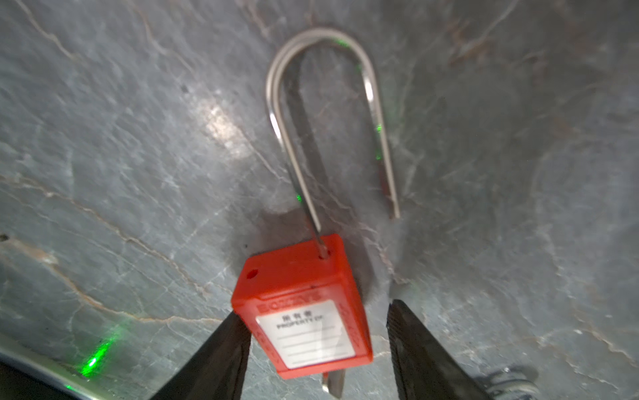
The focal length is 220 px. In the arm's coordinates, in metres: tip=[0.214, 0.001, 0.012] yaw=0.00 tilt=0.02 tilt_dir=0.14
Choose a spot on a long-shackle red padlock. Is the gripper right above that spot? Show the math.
Long-shackle red padlock: at (304, 304)
Spot straight below the gripper: (317, 319)
Offset right in the image: about -0.005 m
Offset up in the image: about 0.025 m
Image right, in the arm's axes = (cos(yaw), sin(yaw)) = (cos(0.00), sin(0.00)) = (1.000, 0.000)
Image up, in the arm's axes = (-sin(yaw), cos(yaw)) = (0.000, 1.000)
Move = offset right * image right + offset up * image up = -0.005 * (1.000, 0.000) + 0.025 * (0.000, 1.000) = (-0.005, 0.025) m
Goal = tip + move = (0.214, 0.001) + (-0.005, 0.025) = (0.209, 0.026) m
Length of the move = sqrt((-0.005)^2 + 0.025^2) = 0.025 m
Lined up (within 0.02 m)? 0.025 >= 0.02, so no
